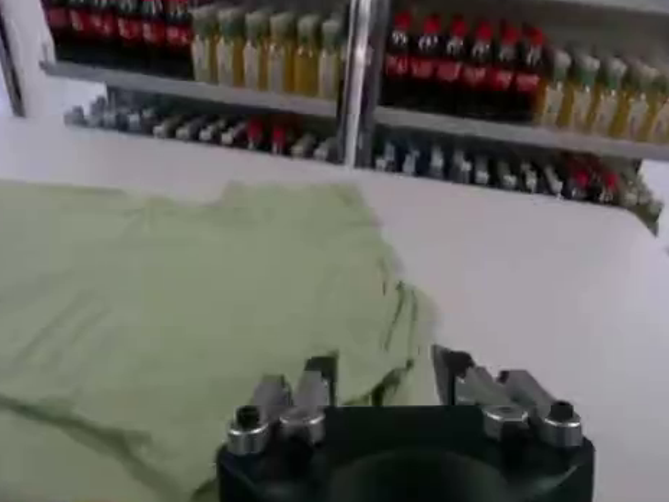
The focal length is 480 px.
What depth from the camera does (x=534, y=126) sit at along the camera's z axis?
1.292m

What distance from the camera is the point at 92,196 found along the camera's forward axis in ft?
1.815

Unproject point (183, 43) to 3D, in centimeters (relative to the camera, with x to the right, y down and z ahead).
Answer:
(-41.9, -57.8, 139.3)

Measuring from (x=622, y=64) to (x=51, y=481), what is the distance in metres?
1.471

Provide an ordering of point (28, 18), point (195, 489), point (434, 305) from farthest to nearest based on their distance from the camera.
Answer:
1. point (28, 18)
2. point (434, 305)
3. point (195, 489)

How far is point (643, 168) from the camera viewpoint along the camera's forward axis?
163.7 cm

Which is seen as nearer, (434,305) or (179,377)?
(179,377)

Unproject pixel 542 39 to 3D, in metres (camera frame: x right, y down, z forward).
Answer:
(0.557, -0.564, 1.239)

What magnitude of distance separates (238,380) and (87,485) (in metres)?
0.099

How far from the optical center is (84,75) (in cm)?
144.5

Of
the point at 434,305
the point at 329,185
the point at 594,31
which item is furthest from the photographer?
the point at 594,31

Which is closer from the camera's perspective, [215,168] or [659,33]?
[215,168]

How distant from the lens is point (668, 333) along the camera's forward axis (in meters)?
0.405

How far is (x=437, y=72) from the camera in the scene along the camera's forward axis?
50.78 inches

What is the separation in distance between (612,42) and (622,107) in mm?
367

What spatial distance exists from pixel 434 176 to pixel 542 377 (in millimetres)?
1088

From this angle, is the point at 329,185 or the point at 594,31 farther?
the point at 594,31

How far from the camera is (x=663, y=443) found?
296 millimetres

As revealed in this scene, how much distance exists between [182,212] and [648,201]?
132.8cm

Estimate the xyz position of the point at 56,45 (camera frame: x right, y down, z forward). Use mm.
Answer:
(-811, -601, 1488)

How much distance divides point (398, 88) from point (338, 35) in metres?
0.215

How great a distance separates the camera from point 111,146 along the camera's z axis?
704 millimetres

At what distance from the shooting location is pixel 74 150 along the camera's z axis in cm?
68.0
